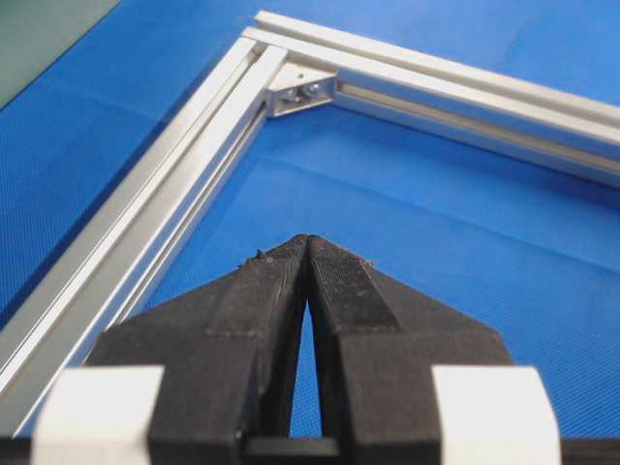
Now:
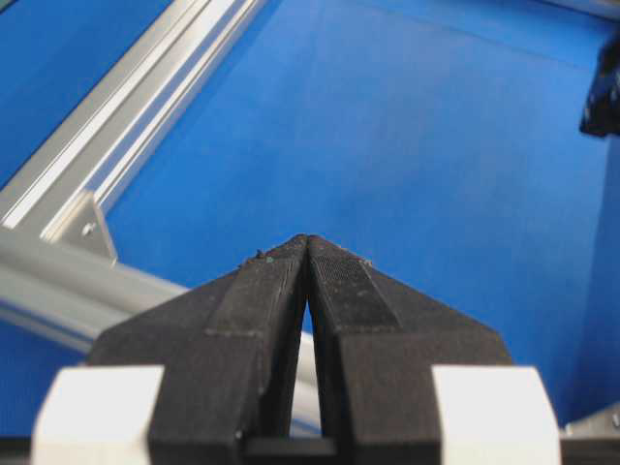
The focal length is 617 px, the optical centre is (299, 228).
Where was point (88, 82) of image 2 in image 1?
out of view
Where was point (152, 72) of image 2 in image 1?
[66, 320]
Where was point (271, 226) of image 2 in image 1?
out of view
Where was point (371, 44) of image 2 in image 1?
[363, 245]
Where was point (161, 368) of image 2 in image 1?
on the gripper
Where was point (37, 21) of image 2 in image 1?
out of view
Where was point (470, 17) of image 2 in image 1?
[488, 200]
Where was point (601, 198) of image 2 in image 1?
out of view
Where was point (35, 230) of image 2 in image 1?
out of view
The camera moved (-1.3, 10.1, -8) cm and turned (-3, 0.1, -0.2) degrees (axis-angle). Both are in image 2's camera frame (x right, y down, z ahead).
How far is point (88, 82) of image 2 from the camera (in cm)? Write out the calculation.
Match in image 1: out of view, so can't triangulate
Estimated depth ~ 32.9 cm
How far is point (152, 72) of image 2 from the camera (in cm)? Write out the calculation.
Match in image 1: (66, 320)
Lens distortion: small
With the camera's turn undone = (66, 320) rotated by (3, -0.1, 0.2) degrees = (66, 286)
Disparity in y = 286 - 72 = 214 px
Pixels from centre = 286 - 228 = 58 px
Depth = (focal length * move down - pixels from centre * move ahead) / disparity = (617 * 10.1 - 58 * (-8)) / 214 = (6231.7 - (-464)) / 214 = 6695.7 / 214 = 31.3 cm
